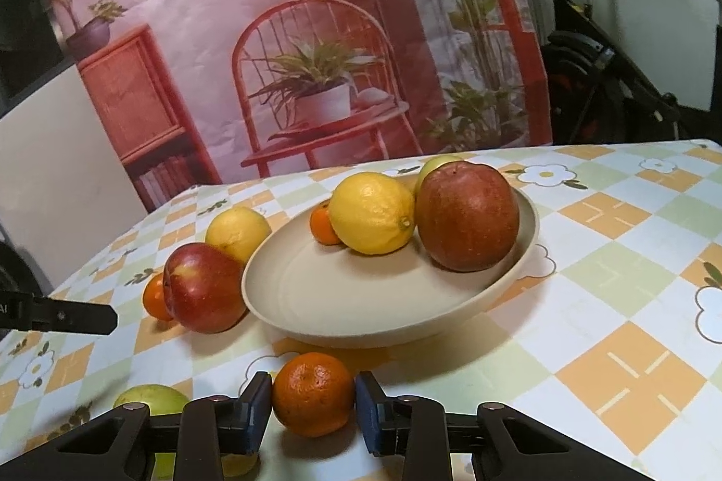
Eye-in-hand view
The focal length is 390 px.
Query: How far apart, point to point, are the small orange at column 312, row 394 and the yellow-green fruit at column 162, row 399? Answer in cm. Round it.
Result: 8 centimetres.
Query: How far apart, point to point, are the red apple at column 202, row 279 and the lemon at column 370, row 206? Answer in cm. Round it.
Result: 11 centimetres.
Query: How broad is the red apple at column 202, row 279? Answer in cm. Round it.
Result: 5 centimetres.
Query: Report the depth value at the lemon at column 370, row 206. Answer in cm. Round it.
Result: 23 centimetres.
Query: Tell which is farther away: the small orange at column 312, row 394 or the yellow-green fruit at column 162, row 399.
Result: The yellow-green fruit.
